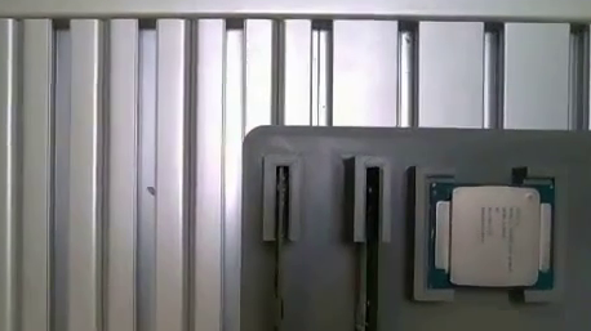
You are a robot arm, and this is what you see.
Planning a pinch grasp on the processor chip located at (496, 219): how wide is it in centimetres? 3.8 cm
